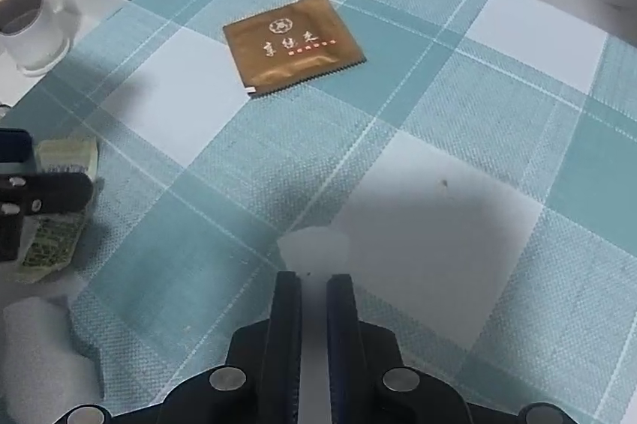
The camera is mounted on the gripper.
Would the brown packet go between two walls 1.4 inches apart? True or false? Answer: False.
